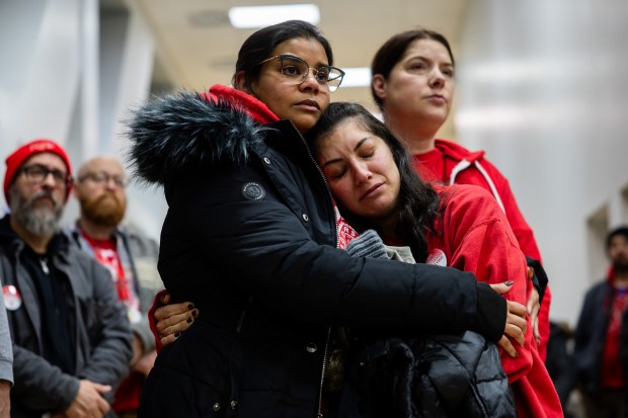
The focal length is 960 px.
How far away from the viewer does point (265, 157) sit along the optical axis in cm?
218

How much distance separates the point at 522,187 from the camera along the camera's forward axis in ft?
34.0

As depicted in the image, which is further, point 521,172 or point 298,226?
point 521,172

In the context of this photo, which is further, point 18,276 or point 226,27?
point 226,27

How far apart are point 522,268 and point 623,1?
4702mm

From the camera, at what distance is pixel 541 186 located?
9.49 metres

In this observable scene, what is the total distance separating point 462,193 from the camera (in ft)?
7.70

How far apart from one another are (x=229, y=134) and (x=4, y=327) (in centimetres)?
78

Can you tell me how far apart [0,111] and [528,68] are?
5.27 meters

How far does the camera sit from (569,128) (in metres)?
8.11

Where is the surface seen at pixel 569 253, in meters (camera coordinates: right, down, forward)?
(2.34, 0.41, 8.80)

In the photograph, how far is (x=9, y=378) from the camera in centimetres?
241

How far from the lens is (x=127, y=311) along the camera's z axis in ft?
14.6

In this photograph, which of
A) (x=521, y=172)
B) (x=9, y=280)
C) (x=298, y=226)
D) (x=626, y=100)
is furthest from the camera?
(x=521, y=172)

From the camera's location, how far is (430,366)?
1961 mm

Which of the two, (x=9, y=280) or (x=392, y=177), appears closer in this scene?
(x=392, y=177)

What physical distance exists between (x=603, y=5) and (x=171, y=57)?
321 inches

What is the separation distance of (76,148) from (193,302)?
22.0 ft

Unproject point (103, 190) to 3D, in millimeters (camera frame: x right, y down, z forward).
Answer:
(-1123, -97, 5145)

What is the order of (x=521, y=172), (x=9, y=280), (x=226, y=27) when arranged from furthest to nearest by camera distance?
(x=226, y=27) > (x=521, y=172) > (x=9, y=280)

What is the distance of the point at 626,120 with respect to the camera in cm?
639

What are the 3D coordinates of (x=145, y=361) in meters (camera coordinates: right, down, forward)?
(-0.82, 0.74, 4.65)

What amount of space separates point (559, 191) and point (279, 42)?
6.77 metres
